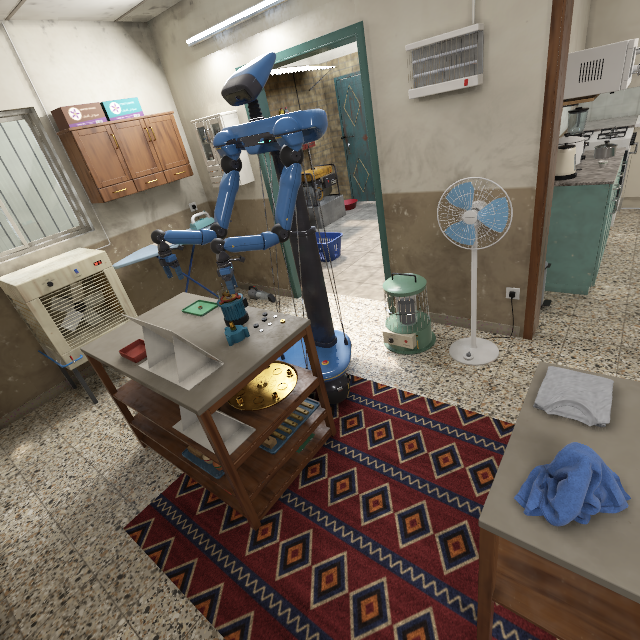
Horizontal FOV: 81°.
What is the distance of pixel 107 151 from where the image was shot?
9.759ft

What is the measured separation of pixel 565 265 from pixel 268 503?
2796 millimetres

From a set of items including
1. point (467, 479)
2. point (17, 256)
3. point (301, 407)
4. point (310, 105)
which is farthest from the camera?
point (310, 105)

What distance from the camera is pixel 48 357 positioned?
2.89 metres

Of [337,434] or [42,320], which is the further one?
[42,320]

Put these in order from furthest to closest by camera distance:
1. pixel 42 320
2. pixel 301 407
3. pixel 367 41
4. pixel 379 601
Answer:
pixel 42 320 > pixel 367 41 > pixel 301 407 > pixel 379 601

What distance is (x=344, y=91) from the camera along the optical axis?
20.070ft

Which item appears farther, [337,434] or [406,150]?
[406,150]

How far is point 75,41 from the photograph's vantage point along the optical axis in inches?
114.26

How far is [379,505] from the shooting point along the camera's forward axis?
178.0 cm

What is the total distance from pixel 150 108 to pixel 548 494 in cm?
405.2

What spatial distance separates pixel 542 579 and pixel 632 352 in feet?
6.36

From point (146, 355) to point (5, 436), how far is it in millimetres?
1997

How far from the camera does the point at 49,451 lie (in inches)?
102.30

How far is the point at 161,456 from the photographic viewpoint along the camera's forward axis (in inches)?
92.38

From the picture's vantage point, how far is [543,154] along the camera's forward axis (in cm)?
204.2

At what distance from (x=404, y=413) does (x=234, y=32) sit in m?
3.03

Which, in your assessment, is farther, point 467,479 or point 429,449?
point 429,449

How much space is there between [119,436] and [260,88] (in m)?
2.35

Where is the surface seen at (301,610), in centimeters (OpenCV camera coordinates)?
(-7.3, 114.6, 146.8)

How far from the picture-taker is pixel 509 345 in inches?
102.95

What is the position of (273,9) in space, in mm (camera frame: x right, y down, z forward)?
(-318, -2125, 2547)

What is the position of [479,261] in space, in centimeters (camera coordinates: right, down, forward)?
(110.1, -40.4, 256.9)
